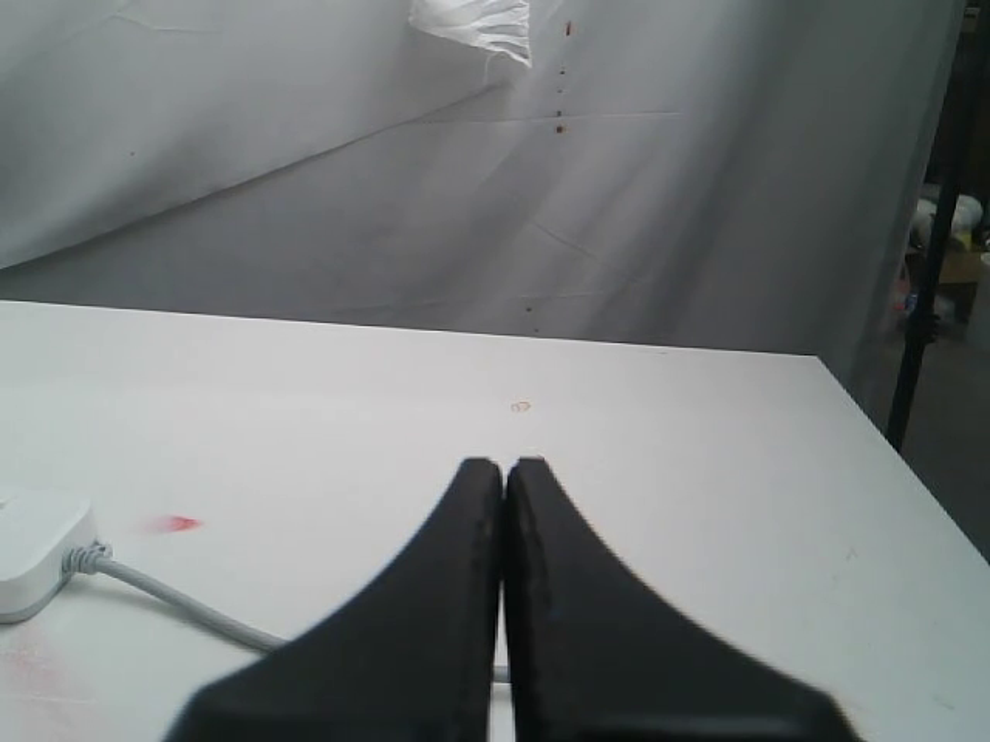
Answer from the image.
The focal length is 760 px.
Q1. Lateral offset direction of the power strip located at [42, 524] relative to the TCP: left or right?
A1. I'm going with left.

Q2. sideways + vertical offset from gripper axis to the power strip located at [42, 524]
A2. Move 22.8 centimeters left and 15.3 centimeters down.

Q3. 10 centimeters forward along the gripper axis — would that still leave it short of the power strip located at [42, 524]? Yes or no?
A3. yes

